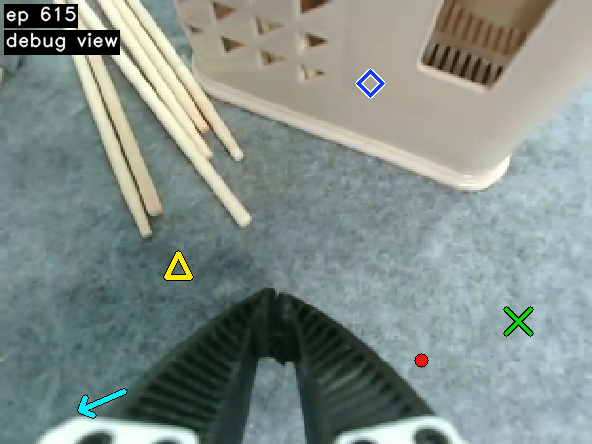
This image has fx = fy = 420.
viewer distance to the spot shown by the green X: 155 millimetres
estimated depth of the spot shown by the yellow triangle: 158 millimetres
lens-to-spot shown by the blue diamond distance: 139 millimetres
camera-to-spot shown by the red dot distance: 150 millimetres
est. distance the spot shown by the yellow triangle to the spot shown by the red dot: 96 millimetres
